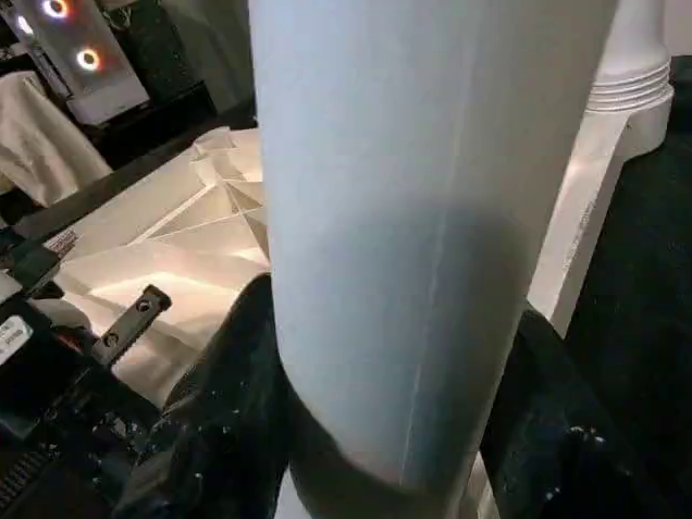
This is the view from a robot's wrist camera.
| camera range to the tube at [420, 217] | 4.8 cm |
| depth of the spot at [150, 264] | 40.7 cm |
